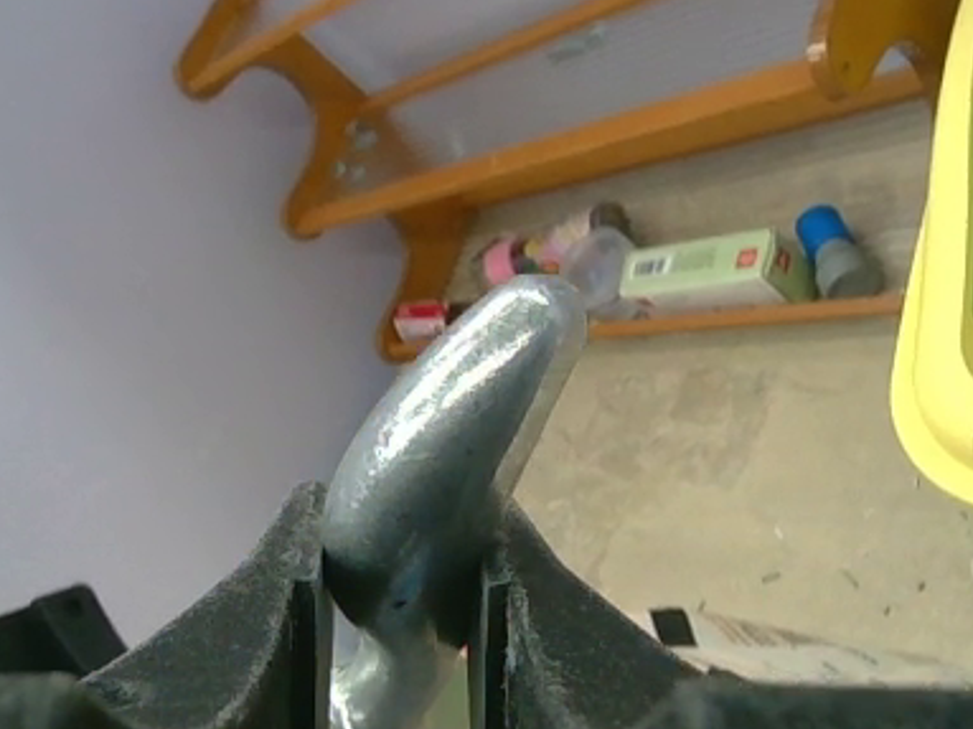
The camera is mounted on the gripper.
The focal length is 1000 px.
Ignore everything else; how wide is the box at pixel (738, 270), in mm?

approx. 42 millimeters

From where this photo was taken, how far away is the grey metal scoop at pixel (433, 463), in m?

approx. 0.102 meters

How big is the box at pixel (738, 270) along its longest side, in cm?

approx. 11.6 centimeters

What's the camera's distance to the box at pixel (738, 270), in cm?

approx. 59.5 centimeters

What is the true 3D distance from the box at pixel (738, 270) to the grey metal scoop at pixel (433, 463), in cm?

approx. 53.5 centimeters

